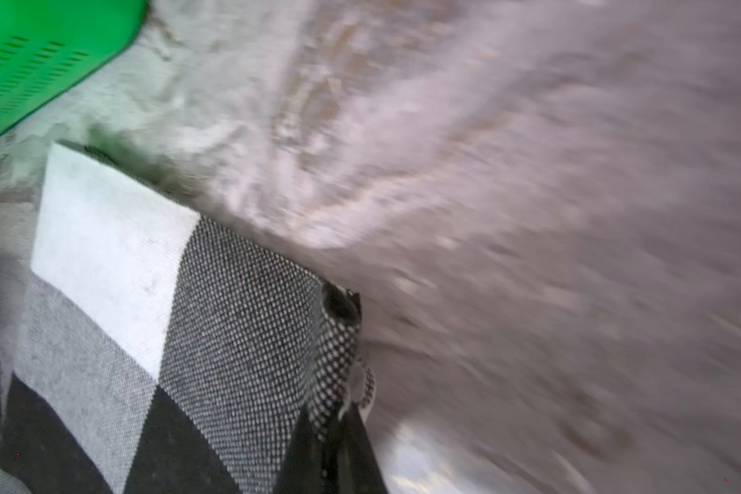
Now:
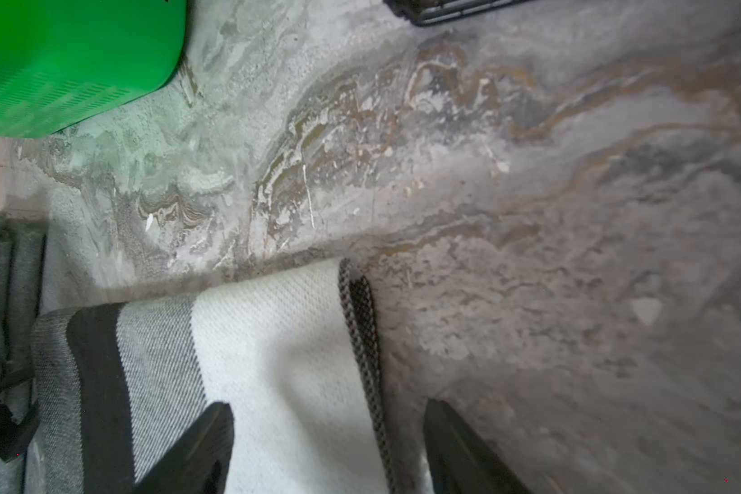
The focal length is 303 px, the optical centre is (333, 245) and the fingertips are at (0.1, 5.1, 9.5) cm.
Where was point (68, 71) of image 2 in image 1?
[12, 21]
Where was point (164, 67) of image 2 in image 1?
[127, 21]
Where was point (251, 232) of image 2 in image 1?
[277, 174]
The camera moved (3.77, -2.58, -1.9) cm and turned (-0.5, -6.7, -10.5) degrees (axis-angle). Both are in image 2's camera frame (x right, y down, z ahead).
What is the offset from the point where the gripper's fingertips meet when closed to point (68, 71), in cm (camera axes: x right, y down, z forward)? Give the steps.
In image 1: (12, 21)
Lens distortion: small
With the camera's turn undone = (12, 21) rotated by (0.5, 6.7, 10.5) degrees = (117, -8)
Disparity in y = -8 - 71 = -79 px
Pixels from centre = -8 - 245 = -253 px
Depth = (focal length * move down - pixels from centre * move ahead) / disparity = (303 * (-2.58) - (-253) * (-1.9)) / (-79) = (-781.74 - 480.7) / (-79) = -1262.44 / (-79) = 16.0 cm
Right of the camera: about -14.0 cm
Down from the camera: about -8.6 cm
From the fingertips = (right, down, depth) - fingertips = (-14.0, -8.6, 16.0) - (0.1, 5.1, 9.5) = (-14.1, -13.7, 6.5) cm
Between the fingers? no
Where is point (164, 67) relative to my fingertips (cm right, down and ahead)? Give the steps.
In image 1: (127, 21)
Lens distortion: small
With the camera's turn undone = (127, 21) rotated by (0.5, 6.7, 10.5) degrees = (215, 2)
Disparity in y = 2 - 67 = -65 px
Pixels from centre = 2 - 245 = -243 px
Depth = (focal length * move down - pixels from centre * move ahead) / disparity = (303 * (-2.58) - (-243) * (-1.9)) / (-65) = (-781.74 - 461.7) / (-65) = -1243.44 / (-65) = 19.1 cm
Right of the camera: about -10.6 cm
Down from the camera: about -10.5 cm
From the fingertips = (right, down, depth) - fingertips = (-10.6, -10.5, 19.1) - (0.1, 5.1, 9.5) = (-10.7, -15.6, 9.6) cm
Between the fingers? no
